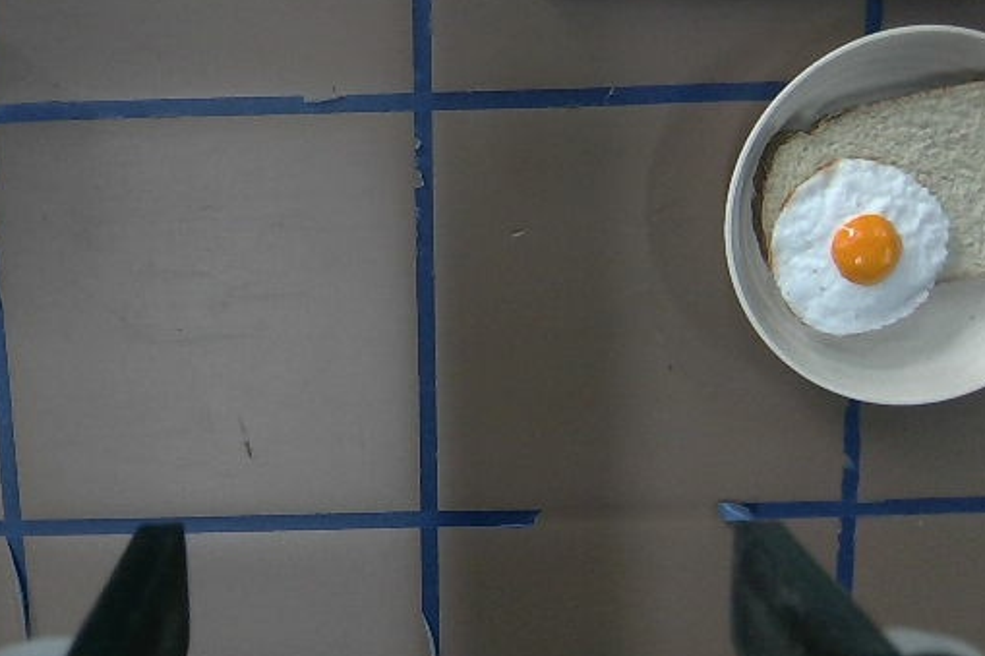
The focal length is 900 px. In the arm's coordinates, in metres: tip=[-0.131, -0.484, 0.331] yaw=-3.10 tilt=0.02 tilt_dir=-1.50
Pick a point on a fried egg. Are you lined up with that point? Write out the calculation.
Fried egg: pixel (862, 231)
Spot straight below the gripper: (410, 271)
Offset right in the image ~ 0.230 m
Offset up in the image ~ 0.021 m
Image right, in the arm's axes = (cos(yaw), sin(yaw)) = (cos(-3.10), sin(-3.10)) = (-0.999, -0.042)
Image up, in the arm's axes = (-sin(yaw), cos(yaw)) = (0.042, -0.999)
Move = offset right * image right + offset up * image up = 0.230 * (-0.999, -0.042) + 0.021 * (0.042, -0.999) = (-0.229, -0.031) m
New position = tip + move = (-0.131, -0.484) + (-0.229, -0.031) = (-0.360, -0.515) m
Length of the move = sqrt((-0.229)**2 + (-0.031)**2) = 0.231 m
Lined up (within 0.02 m)? 0.231 >= 0.02, so no
